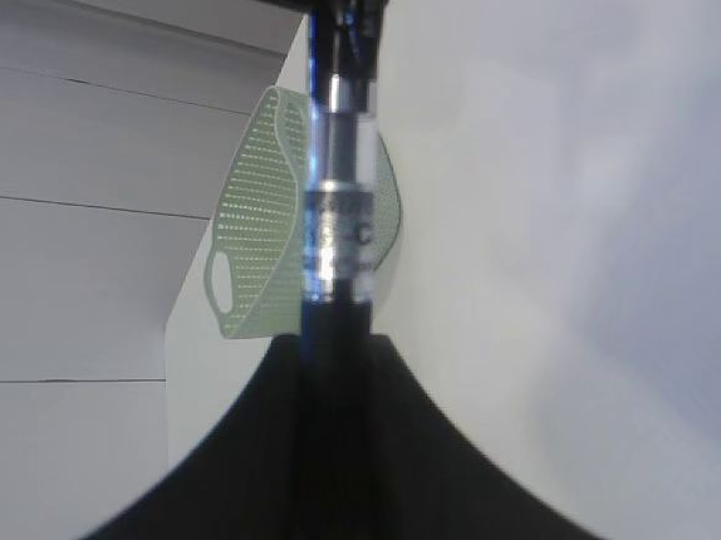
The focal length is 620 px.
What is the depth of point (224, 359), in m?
0.845
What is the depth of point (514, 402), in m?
0.341
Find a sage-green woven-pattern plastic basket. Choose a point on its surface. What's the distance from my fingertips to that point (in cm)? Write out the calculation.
Where the fingertips would meet: at (331, 380), depth ≈ 12.0 cm
Sage-green woven-pattern plastic basket: at (259, 212), depth ≈ 60.8 cm
Ahead = object depth − fingertip depth = 60.8 − 12.0 = 48.8 cm
Right of the fingertips ≈ -6.2 cm
Down from the fingertips ≈ -3.7 cm
Total distance = √(ahead² + right² + down²) = √(48.8² + (-6.2)² + (-3.7)²) = 49.3 cm
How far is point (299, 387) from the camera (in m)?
0.100
